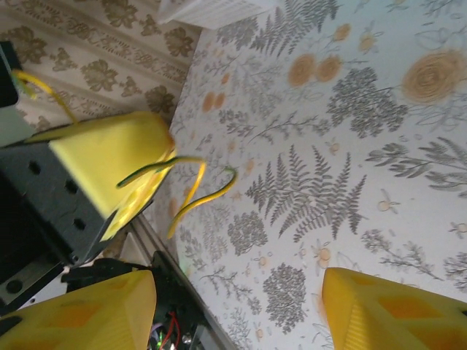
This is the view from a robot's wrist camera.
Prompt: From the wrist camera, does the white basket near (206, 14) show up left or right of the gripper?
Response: left

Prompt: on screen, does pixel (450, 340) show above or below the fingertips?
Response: below

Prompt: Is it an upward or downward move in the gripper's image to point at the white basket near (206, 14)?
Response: up

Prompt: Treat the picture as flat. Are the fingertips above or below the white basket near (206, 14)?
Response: below

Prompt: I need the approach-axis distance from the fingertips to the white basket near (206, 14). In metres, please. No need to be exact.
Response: ~0.43 m

